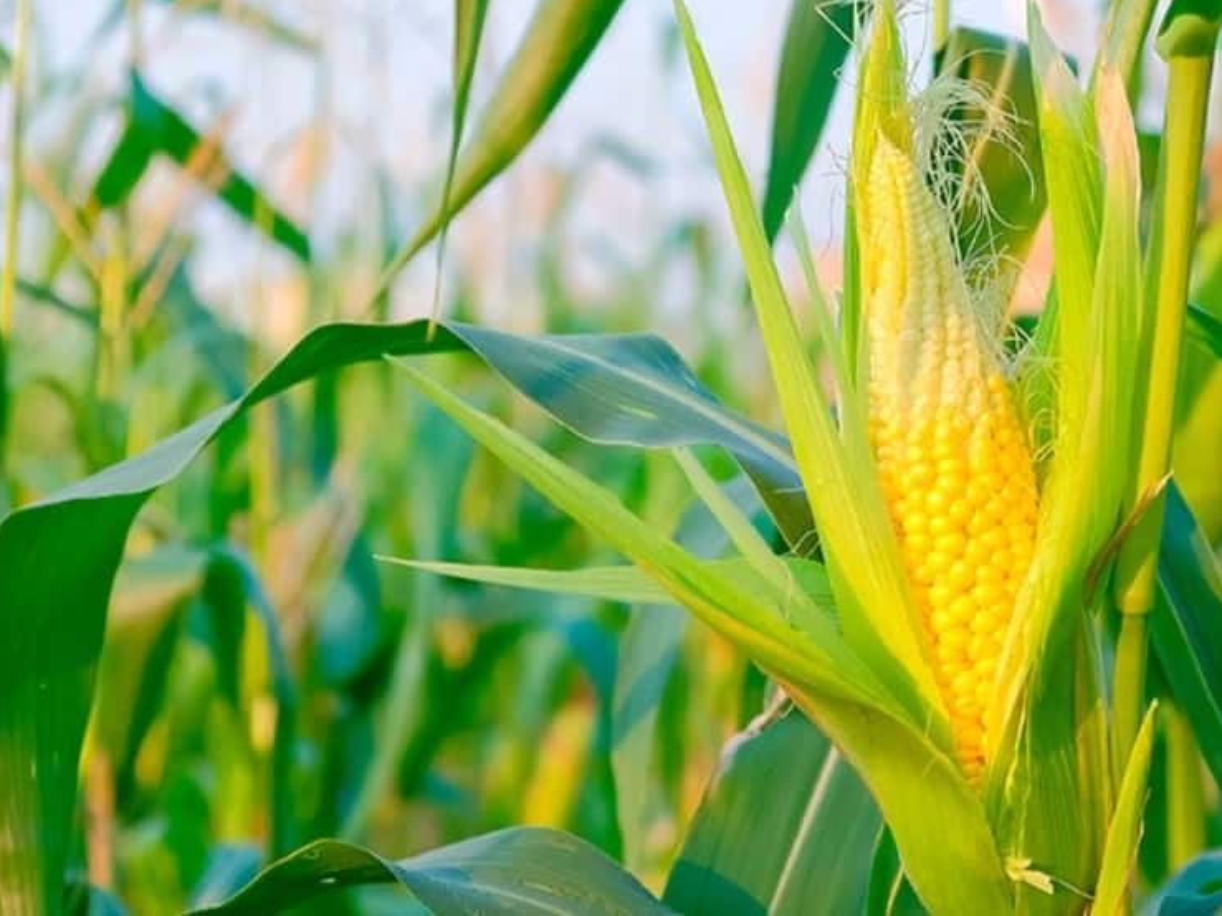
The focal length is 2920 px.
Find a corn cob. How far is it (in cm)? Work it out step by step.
Location: (943, 440)
Opposite edges: (893, 138), (974, 781)
Apparent span = √((974 − 893)² + (781 − 138)²) = 648 px
Physical span ≈ 18.2 cm
Depth = focal length × physical span ÷ apparent span = 2920 × 18.2 ÷ 648 = 82.0 cm
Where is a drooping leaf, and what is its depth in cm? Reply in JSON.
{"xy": [1214, 680], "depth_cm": 97.2}
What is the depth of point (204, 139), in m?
1.424
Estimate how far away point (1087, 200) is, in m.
0.811
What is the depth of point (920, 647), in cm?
81.2
